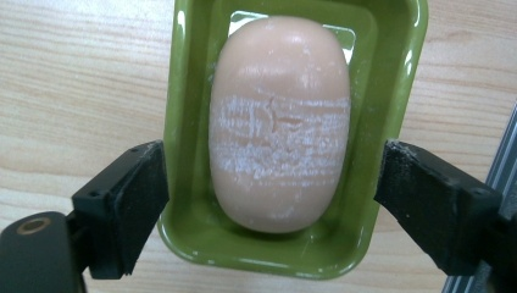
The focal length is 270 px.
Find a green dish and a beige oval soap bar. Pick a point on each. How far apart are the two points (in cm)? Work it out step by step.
Green dish: pixel (379, 27), depth ~ 11.7 cm
Beige oval soap bar: pixel (281, 100), depth ~ 7.7 cm
Gap in the image plane ~ 6.2 cm
Depth gap = 11.7 - 7.7 = 4.0 cm
Total distance = sqrt(gap in the image plane**2 + depth gap**2) = sqrt(6.2**2 + 4.0**2) = 7.4 cm
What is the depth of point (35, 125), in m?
0.14
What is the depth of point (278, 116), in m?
0.08
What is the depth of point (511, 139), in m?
0.14
